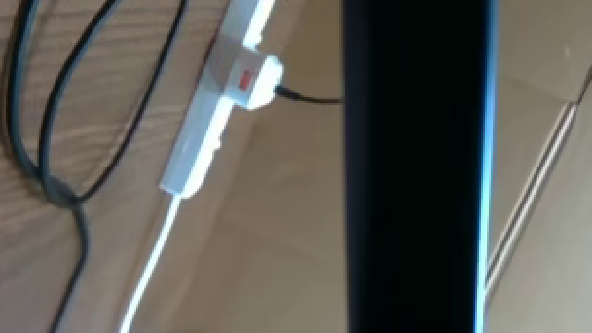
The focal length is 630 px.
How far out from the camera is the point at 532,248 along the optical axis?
969mm

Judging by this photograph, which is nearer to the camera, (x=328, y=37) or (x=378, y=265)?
(x=378, y=265)

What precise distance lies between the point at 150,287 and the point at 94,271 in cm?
23.4

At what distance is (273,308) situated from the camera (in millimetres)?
1053

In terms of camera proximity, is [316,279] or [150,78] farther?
[316,279]

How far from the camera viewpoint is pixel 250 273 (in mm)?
1047

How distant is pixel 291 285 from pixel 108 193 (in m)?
0.607

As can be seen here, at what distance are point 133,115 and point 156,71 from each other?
0.034 m

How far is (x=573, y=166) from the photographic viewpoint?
3.077 feet

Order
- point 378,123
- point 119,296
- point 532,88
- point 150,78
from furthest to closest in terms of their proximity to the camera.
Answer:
1. point 532,88
2. point 119,296
3. point 150,78
4. point 378,123

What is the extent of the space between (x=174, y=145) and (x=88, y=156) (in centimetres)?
17.3

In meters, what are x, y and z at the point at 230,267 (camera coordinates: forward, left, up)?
(1.050, 0.098, -0.160)

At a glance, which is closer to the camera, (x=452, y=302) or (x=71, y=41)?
(x=452, y=302)

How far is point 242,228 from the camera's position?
1034 millimetres

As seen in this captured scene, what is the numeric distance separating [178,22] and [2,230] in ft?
0.584

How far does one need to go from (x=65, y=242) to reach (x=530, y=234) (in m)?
0.743

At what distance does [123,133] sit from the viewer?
445 mm

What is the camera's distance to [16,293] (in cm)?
39.5

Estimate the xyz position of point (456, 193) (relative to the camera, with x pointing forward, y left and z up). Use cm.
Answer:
(5.1, -1.3, -0.2)

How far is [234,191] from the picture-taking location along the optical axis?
3.360ft

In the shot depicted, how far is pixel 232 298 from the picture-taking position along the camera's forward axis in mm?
1060

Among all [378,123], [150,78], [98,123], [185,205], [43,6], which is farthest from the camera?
[185,205]

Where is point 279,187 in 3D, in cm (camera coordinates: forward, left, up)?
(101.3, 2.1, -3.3)
